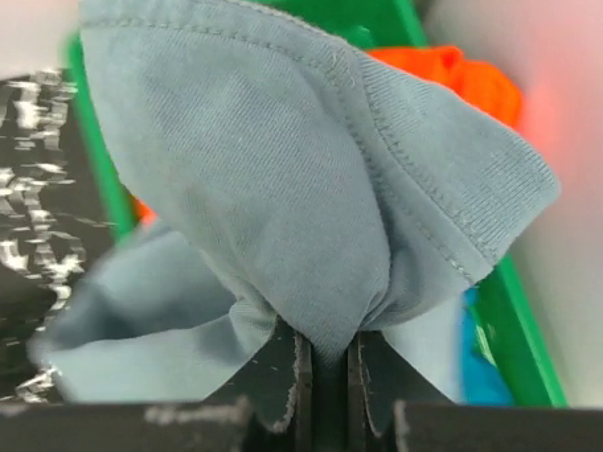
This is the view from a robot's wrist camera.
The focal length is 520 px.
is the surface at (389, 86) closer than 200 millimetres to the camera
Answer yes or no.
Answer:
Yes
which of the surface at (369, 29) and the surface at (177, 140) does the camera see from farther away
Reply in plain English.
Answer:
It would be the surface at (369, 29).
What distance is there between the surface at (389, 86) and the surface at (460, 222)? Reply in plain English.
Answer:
It's about 33 millimetres.
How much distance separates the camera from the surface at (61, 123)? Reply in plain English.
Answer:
The camera is 410 millimetres from the surface at (61, 123).
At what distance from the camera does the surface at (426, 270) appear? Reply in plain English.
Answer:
That's 113 millimetres.
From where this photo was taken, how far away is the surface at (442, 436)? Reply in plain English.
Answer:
That's 35 millimetres.
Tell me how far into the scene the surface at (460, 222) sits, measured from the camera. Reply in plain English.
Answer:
110 millimetres.
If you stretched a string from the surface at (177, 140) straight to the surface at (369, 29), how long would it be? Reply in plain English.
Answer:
Straight line: 369 millimetres.
